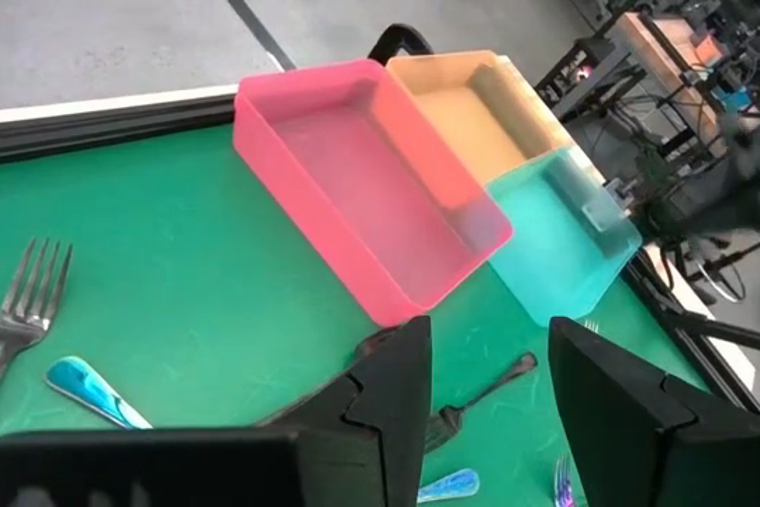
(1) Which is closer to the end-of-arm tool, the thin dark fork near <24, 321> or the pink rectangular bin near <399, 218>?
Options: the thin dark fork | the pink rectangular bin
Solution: the thin dark fork
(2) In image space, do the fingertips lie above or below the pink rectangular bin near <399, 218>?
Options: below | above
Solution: below
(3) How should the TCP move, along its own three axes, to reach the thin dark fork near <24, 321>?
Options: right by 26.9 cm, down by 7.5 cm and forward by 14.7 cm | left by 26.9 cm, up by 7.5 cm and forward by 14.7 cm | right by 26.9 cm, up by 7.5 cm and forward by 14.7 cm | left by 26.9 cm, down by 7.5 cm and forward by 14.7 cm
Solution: left by 26.9 cm, down by 7.5 cm and forward by 14.7 cm
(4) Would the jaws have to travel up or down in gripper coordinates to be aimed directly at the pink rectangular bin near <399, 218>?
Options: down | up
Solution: down
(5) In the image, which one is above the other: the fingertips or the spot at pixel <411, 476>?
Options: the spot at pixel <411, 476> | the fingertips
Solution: the fingertips
